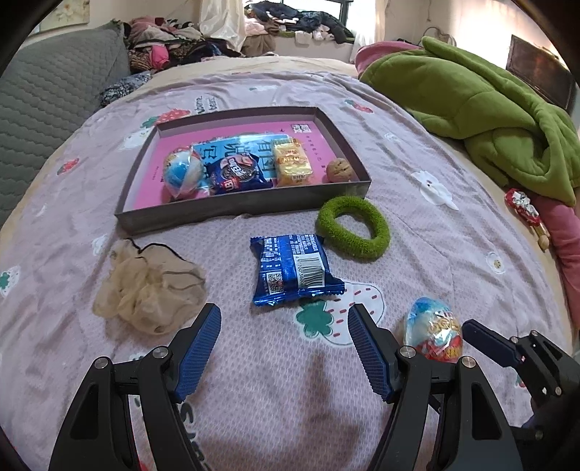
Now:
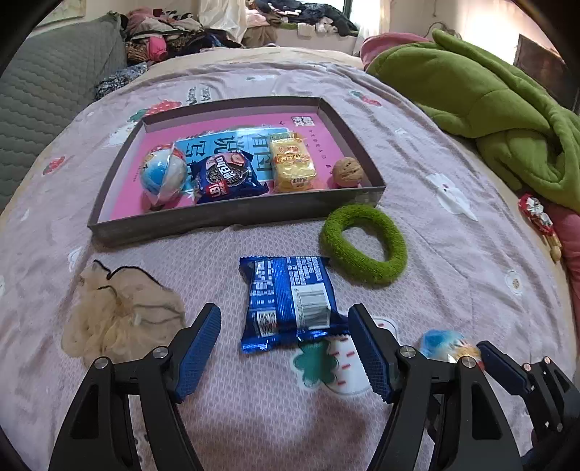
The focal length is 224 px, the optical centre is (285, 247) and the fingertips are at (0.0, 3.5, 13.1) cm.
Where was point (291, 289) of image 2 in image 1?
[293, 257]
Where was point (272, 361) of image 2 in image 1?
[278, 317]
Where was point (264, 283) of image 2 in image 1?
[271, 252]
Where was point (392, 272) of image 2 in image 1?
[376, 248]
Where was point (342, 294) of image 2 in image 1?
[334, 265]
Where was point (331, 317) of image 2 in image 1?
[326, 278]
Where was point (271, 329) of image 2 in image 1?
[278, 287]
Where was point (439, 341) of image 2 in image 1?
[423, 308]
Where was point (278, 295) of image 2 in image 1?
[283, 261]
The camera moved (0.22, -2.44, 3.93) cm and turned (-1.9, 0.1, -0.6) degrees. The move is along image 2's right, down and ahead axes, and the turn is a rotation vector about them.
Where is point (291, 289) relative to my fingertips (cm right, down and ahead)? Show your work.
Same point in image 1: (293, 257)
Lens distortion: small
With the camera's turn undone = (293, 257) rotated by (1.9, -0.1, 0.6) degrees = (293, 250)
Disparity in y = 250 - 289 = -39 px
Pixels from centre = 250 - 247 = 3 px
Depth = (focal length * move down - pixels from centre * move ahead) / disparity = (224 * (-2.44) - 3 * 3.93) / (-39) = (-546.56 - 11.79) / (-39) = -558.35 / (-39) = 14.3 cm
Right of the camera = (x - centre x) * depth / focal length = (291 - 285) * 14.3 / 224 = 0.4 cm
Down from the camera = (y - centre y) * depth / focal length = (289 - 247) * 14.3 / 224 = 2.7 cm
Offset = (right, down, depth) - fingertips = (0.4, 2.7, 14.3) - (0.0, 3.5, 13.1) = (0.4, -0.8, 1.2) cm
If I closed now, would that point be between the fingertips? maybe
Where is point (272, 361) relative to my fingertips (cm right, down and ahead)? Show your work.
Same point in image 1: (278, 317)
Lens distortion: too large to triangulate
Depth ~ 12.9 cm
Right of the camera ~ -0.9 cm
Down from the camera ~ 7.2 cm
Offset = (right, down, depth) - fingertips = (-0.9, 7.2, 12.9) - (0.0, 3.5, 13.1) = (-0.9, 3.7, -0.2) cm
If I closed now, would that point be between the fingertips? no
